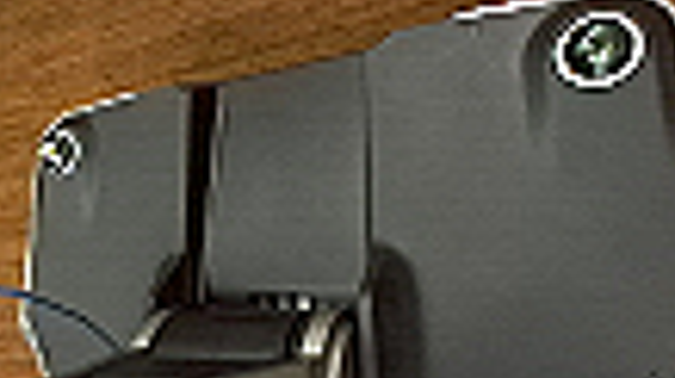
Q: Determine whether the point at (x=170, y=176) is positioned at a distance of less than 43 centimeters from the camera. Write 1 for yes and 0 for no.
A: 0
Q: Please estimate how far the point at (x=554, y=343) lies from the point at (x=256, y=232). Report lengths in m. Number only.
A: 0.278
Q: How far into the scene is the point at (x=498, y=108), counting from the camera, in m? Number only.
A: 0.458
